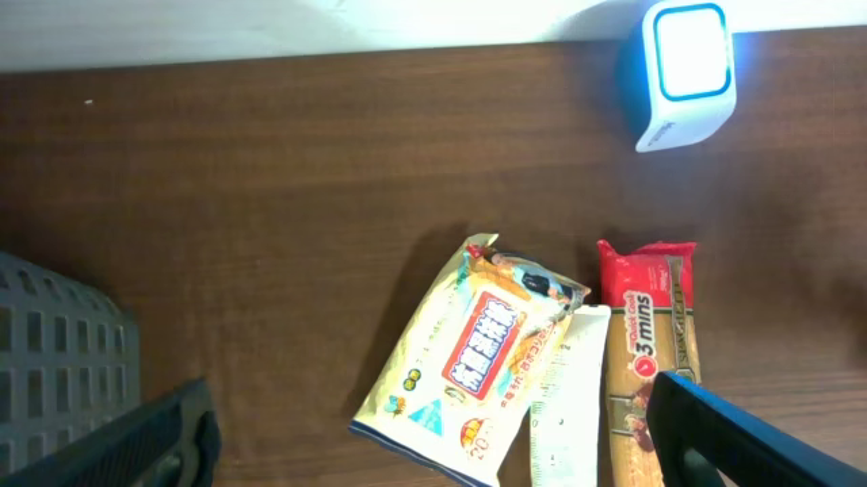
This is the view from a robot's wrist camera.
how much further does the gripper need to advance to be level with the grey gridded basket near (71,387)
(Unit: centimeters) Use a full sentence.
Along where the gripper points, the separation between its tips and the grey gridded basket near (71,387) is 15.1cm.
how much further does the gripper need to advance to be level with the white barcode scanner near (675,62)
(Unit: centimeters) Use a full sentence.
Along where the gripper points, the separation between its tips and the white barcode scanner near (675,62) is 37.5cm.
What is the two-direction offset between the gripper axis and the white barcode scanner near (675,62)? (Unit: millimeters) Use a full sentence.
Aligning the claw with the white barcode scanner near (675,62) in the end effector's frame takes 225mm right and 46mm up.
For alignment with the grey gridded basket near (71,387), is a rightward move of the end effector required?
no
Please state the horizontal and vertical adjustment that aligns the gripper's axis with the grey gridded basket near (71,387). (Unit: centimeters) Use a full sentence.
To center the grey gridded basket near (71,387) on the tool axis, the gripper moves 24.7cm left and 14.5cm down.
